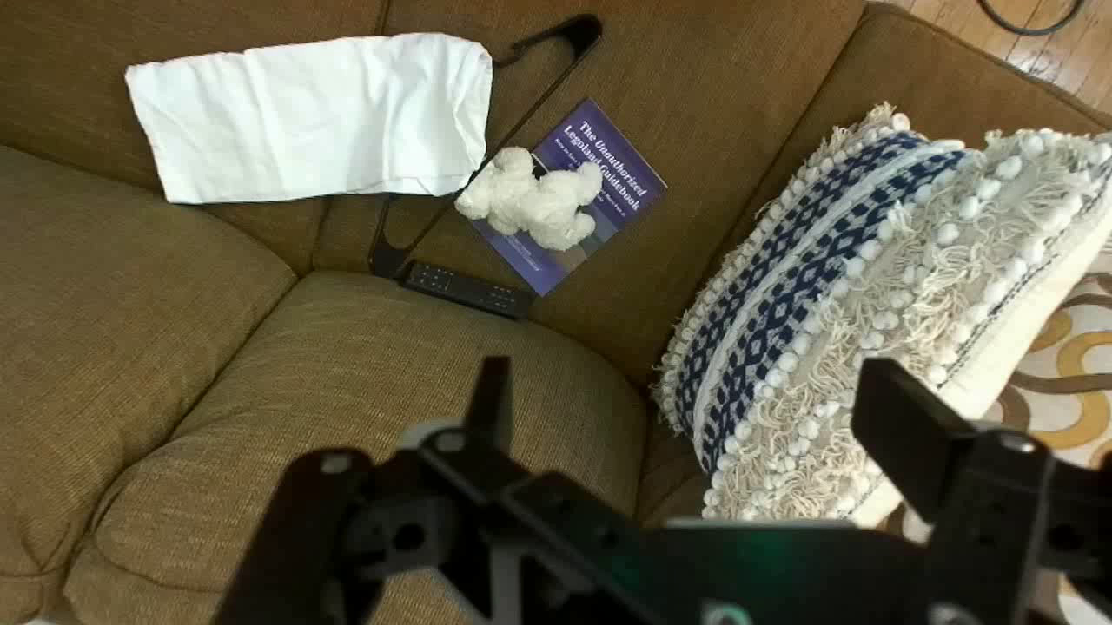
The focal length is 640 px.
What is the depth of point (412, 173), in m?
0.849
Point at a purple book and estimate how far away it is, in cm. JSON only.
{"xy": [585, 140], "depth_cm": 82.4}
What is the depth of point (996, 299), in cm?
46.1
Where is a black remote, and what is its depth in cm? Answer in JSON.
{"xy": [504, 300], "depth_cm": 91.4}
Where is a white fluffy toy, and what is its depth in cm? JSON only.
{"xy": [531, 205], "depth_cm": 79.7}
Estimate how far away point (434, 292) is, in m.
0.915
